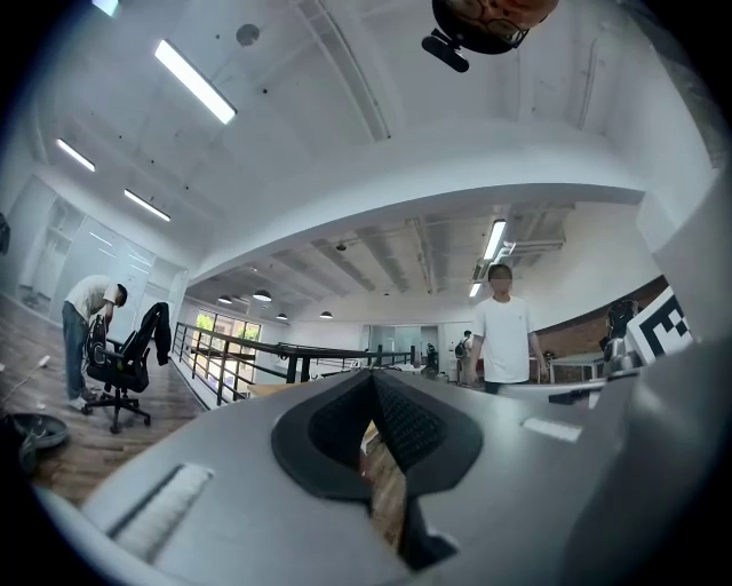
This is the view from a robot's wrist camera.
(1) Depth estimate for point column 260, row 269, please.
Solution: ~41.0 feet
(2) Kindly provide the distance between point column 319, row 190 and point column 260, row 269.
Solution: ~36.1 feet
(3) What is the depth separation between point column 503, row 158 and point column 269, row 357, the farther of the two?
Solution: ~34.1 feet
(4) Which has the larger depth value, point column 319, row 190 or point column 450, row 285?
Solution: Point column 450, row 285
